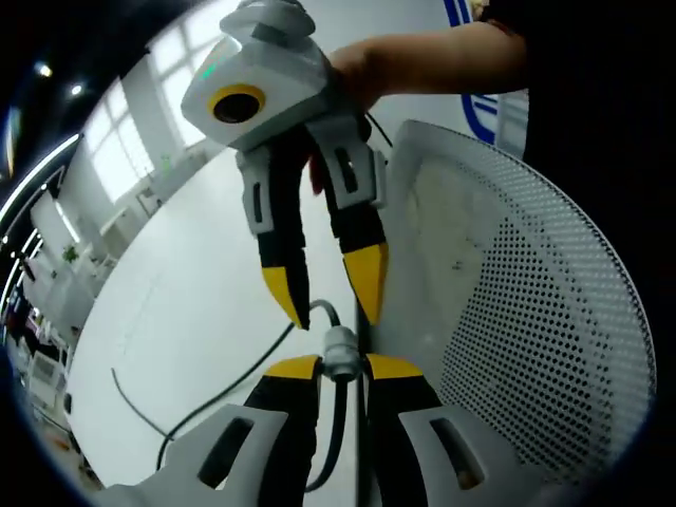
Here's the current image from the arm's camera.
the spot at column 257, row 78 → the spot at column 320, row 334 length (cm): 29.0
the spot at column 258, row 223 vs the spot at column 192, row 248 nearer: spot at column 258, row 223
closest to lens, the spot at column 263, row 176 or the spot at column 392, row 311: spot at column 263, row 176
